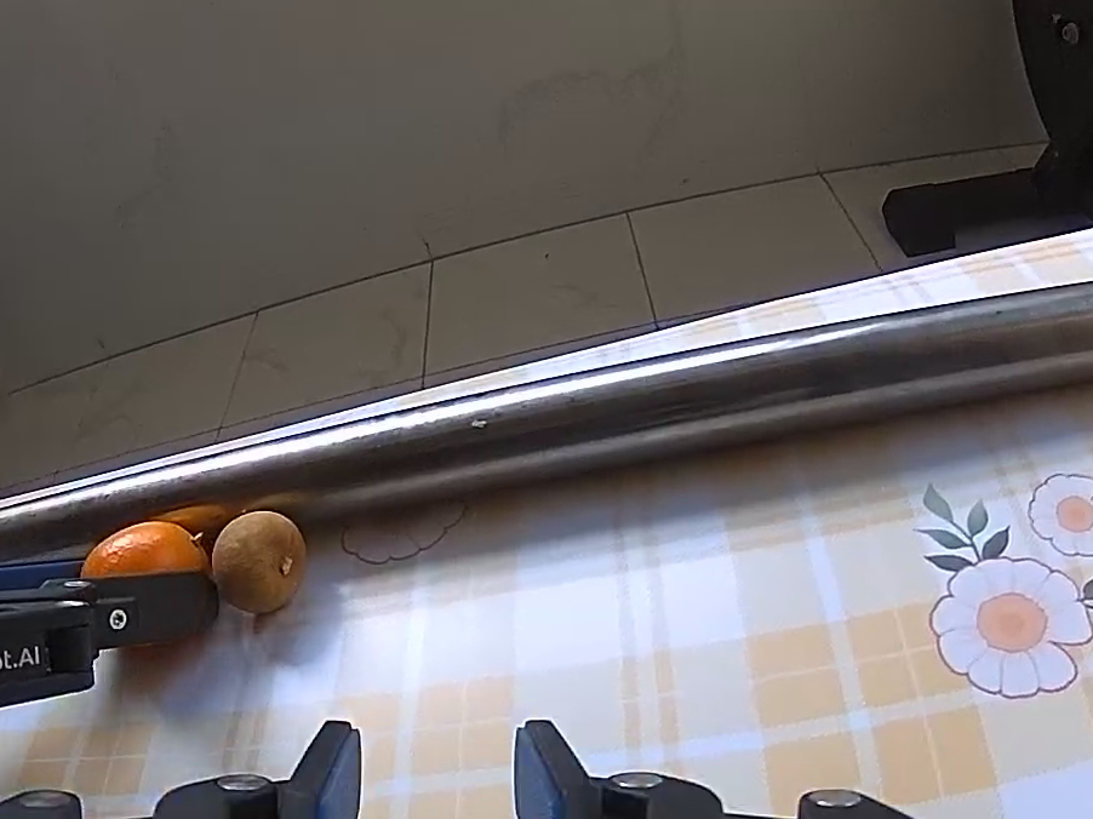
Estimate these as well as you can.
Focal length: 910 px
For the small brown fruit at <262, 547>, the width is 26 mm.
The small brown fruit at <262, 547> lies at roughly 250 mm from the camera.
